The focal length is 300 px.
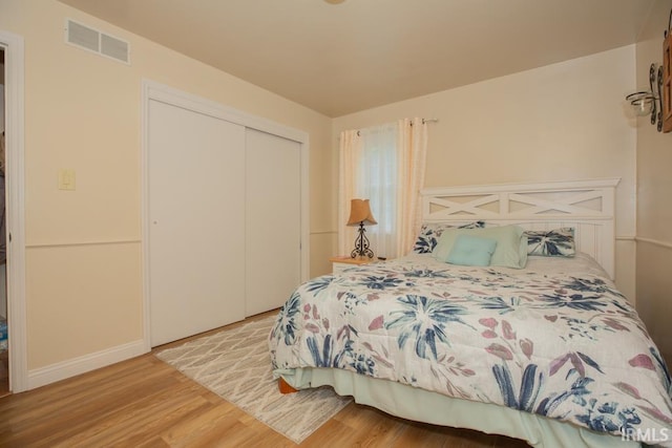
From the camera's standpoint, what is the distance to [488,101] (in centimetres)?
310

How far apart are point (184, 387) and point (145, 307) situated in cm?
82

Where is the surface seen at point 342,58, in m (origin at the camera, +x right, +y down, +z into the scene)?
(0.06, -1.45, 2.67)

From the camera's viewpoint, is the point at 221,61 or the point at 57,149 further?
the point at 221,61

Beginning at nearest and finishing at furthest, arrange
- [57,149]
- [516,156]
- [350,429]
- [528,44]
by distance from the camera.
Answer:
[350,429] < [57,149] < [528,44] < [516,156]

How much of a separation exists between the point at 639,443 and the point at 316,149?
12.1 feet

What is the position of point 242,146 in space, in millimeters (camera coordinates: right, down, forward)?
(-957, -791, 3098)

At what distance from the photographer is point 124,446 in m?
1.39

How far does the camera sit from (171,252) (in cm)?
257

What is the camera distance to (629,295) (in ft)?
8.26

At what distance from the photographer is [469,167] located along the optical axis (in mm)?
3225

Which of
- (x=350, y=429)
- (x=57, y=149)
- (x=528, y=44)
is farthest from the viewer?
(x=528, y=44)

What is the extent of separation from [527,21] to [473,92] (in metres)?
1.02

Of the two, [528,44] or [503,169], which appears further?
[503,169]

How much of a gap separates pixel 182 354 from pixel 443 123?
3.34m

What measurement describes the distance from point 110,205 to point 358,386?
211cm

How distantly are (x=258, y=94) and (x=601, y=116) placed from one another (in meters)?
3.19

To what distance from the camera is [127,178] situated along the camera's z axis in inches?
90.4

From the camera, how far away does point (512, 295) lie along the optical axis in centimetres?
142

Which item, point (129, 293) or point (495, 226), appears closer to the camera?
point (129, 293)

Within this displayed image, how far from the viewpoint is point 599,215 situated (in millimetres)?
2568

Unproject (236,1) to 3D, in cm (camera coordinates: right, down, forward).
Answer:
(-64, -144, 197)

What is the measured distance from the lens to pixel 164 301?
2.52 meters
